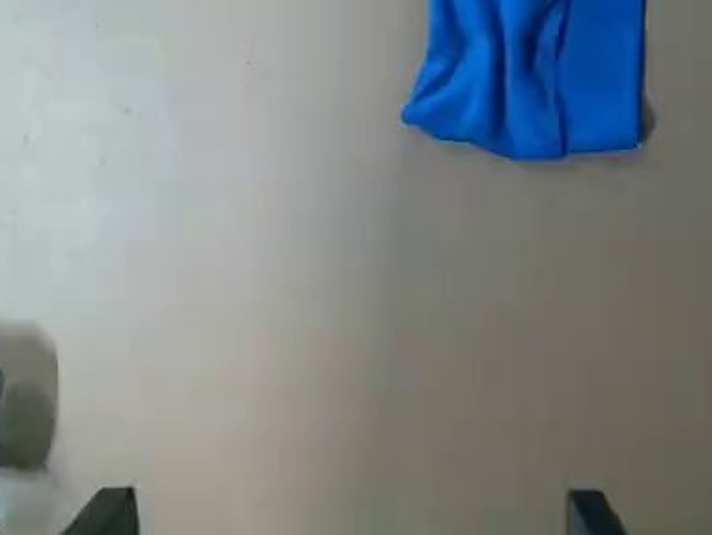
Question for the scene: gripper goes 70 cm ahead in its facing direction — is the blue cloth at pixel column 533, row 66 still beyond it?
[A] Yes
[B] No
B
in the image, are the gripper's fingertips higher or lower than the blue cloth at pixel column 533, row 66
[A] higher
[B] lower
B
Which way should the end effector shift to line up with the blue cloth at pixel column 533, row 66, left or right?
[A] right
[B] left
A
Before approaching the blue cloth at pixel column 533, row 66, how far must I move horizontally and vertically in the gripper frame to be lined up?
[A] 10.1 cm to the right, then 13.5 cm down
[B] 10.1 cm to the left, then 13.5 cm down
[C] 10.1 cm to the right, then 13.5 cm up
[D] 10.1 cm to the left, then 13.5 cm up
C
